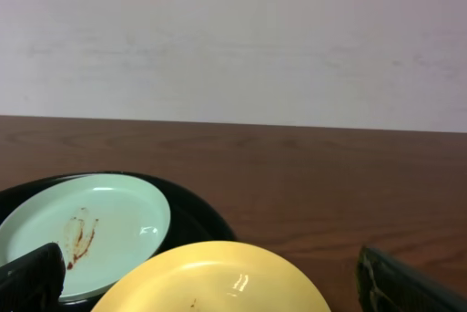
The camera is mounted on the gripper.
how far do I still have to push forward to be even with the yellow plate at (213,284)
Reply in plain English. The yellow plate at (213,284) is 118 mm ahead.
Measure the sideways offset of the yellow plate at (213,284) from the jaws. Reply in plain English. About 6 mm right, I think.
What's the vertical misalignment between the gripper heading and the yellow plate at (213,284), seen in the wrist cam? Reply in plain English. Moving 131 mm down aligns it.
